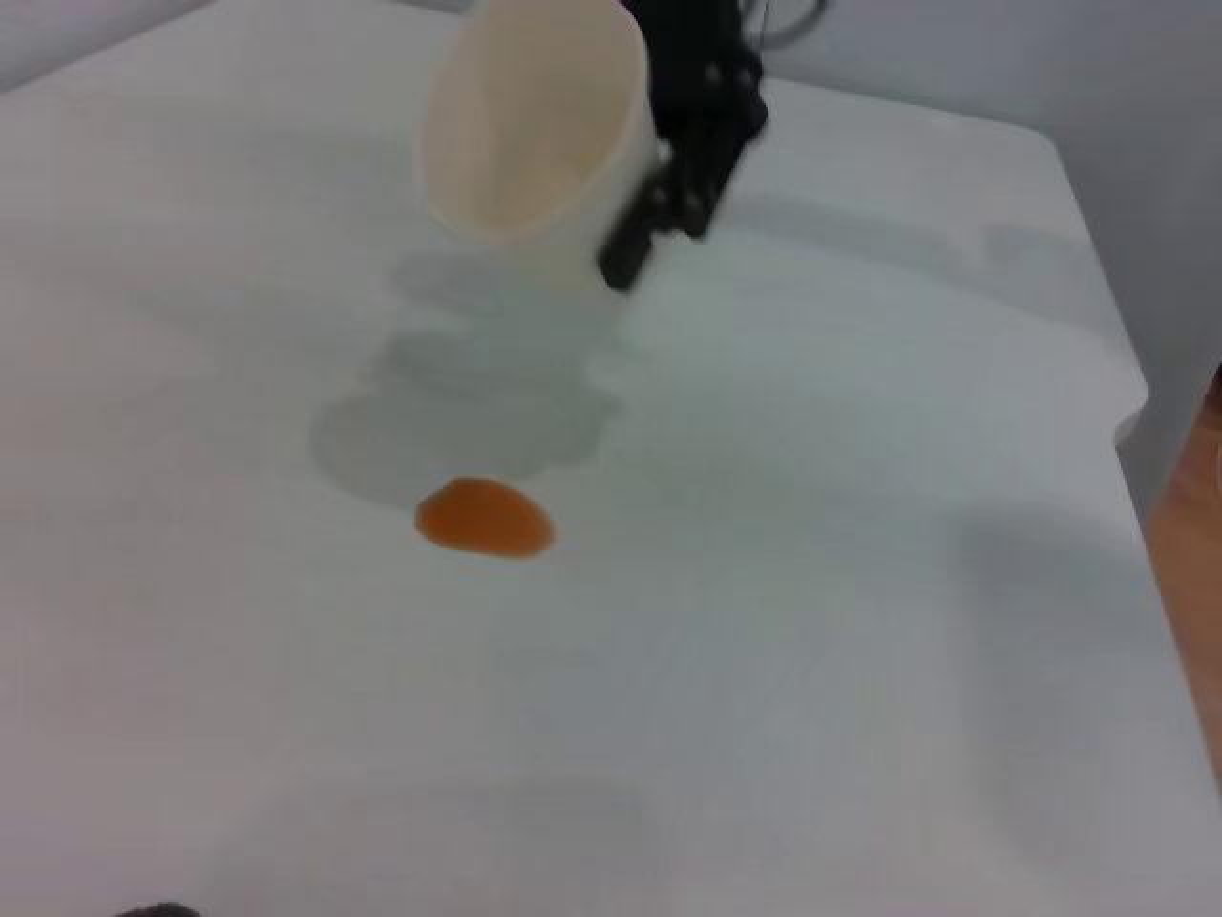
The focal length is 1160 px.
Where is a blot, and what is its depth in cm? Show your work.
Position in the image: (478, 514)
Edge pixels: (419, 506), (553, 527)
Size in pixels = √((553 - 419)² + (527 - 506)²) = 136 px
True size ≈ 4.4 cm
Depth = focal length · true size / size in pixels = 1160 · 4.4 / 136 = 37.5 cm
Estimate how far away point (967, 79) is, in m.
0.81
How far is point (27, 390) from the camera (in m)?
0.40
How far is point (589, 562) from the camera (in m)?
0.37
